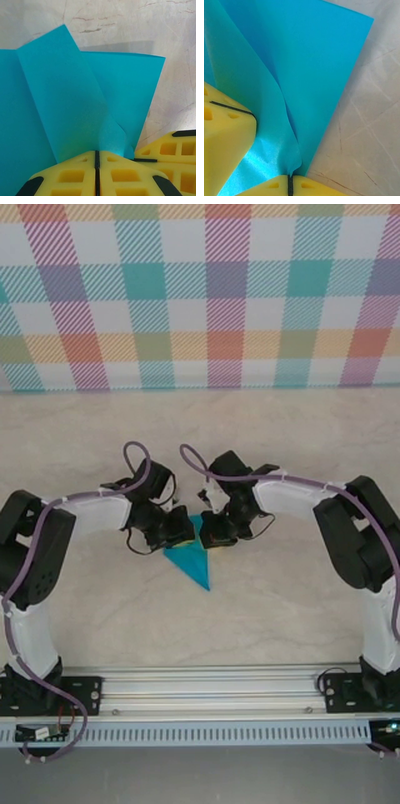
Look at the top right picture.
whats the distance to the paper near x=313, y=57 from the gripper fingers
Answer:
6.2 cm
